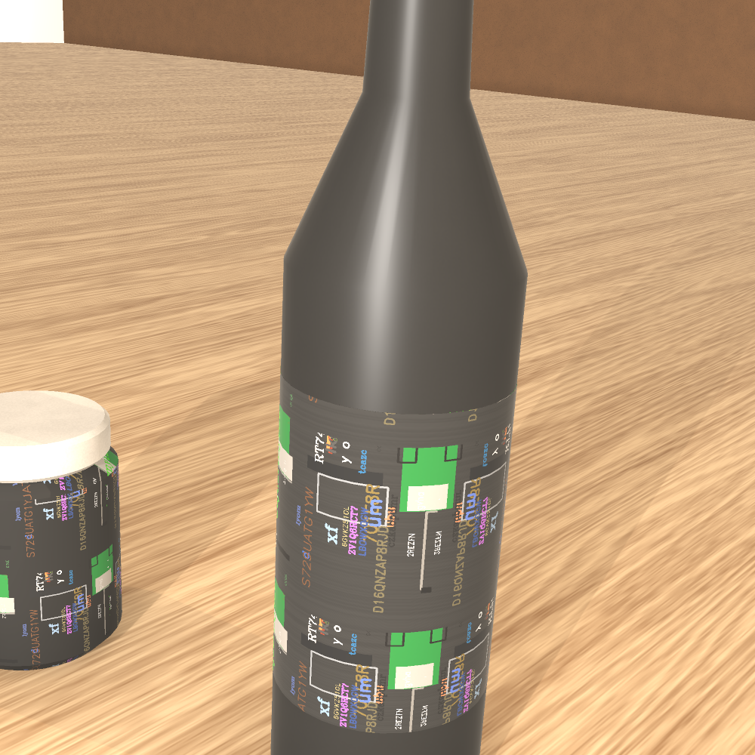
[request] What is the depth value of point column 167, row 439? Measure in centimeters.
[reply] 68.0
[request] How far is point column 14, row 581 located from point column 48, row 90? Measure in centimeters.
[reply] 267.2
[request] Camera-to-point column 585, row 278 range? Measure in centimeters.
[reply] 115.3
